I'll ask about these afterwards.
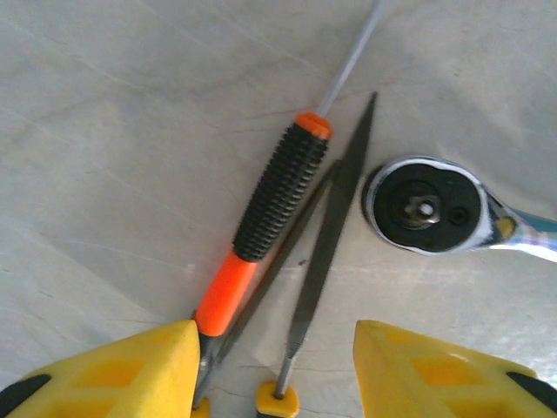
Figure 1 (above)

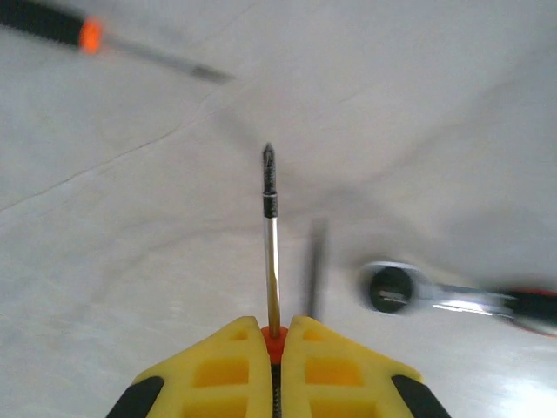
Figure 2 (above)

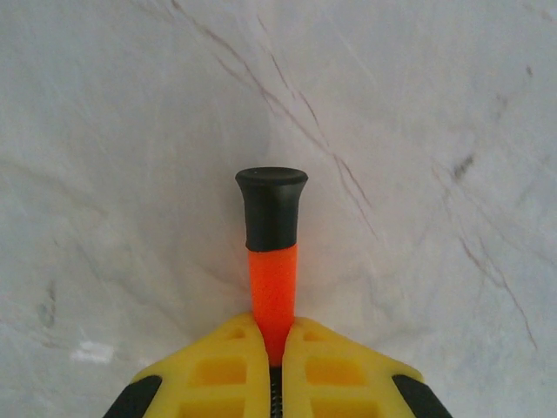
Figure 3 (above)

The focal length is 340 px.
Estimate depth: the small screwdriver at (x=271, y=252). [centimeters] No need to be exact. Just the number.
8
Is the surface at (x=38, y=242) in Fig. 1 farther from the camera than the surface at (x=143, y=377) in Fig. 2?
yes
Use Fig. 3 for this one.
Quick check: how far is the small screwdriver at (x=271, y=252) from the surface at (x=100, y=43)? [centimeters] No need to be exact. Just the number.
6
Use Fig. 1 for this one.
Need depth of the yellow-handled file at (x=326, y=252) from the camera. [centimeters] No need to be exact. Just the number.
11
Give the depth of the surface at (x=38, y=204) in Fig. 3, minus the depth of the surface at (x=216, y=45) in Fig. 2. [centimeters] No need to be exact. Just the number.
-5
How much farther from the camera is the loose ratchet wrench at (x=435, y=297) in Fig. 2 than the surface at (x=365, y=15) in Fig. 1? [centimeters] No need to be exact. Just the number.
9
